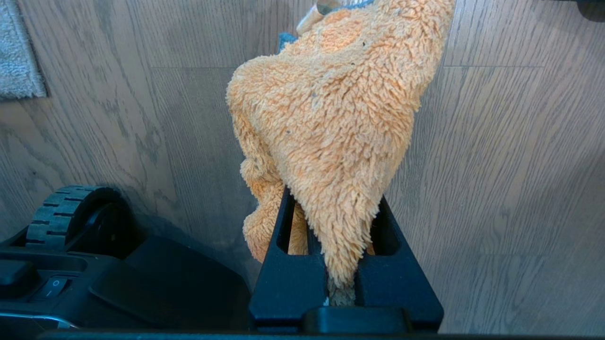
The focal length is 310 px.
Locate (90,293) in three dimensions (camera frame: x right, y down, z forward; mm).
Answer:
(-214, 127, 304)

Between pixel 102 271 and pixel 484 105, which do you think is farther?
pixel 484 105

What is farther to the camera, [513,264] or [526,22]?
[513,264]

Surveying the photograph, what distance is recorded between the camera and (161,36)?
0.39m

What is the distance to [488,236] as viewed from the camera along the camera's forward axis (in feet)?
1.67

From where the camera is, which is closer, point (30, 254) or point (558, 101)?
point (30, 254)

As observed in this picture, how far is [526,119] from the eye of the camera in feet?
1.37

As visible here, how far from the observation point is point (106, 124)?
44.2 cm

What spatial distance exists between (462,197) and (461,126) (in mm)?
120

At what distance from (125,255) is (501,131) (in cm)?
61.9

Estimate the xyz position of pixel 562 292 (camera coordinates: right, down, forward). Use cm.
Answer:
(48.6, 23.3, 55.7)

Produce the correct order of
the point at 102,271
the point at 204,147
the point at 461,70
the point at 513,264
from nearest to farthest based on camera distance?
the point at 102,271, the point at 461,70, the point at 204,147, the point at 513,264

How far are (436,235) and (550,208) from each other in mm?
180

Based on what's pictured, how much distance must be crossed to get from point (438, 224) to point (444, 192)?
0.203 feet

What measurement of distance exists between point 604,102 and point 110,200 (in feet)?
2.36

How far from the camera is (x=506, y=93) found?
401 millimetres

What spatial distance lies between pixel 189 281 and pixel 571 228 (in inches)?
24.58

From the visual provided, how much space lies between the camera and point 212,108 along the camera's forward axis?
425 millimetres

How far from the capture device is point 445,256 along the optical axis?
20.86 inches

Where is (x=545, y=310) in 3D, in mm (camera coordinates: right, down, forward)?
(471, 276, 579)

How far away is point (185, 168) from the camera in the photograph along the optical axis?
47.0 centimetres

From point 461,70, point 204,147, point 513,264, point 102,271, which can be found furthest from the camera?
point 513,264

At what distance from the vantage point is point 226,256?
545mm
